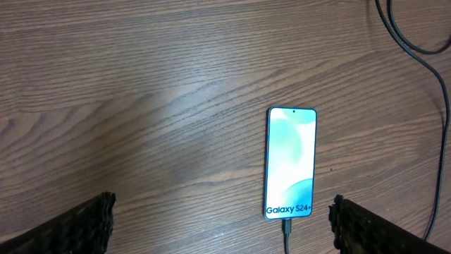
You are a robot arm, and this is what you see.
Say whether the phone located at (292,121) is less than 0.4 metres from the pincer tips.
Yes.

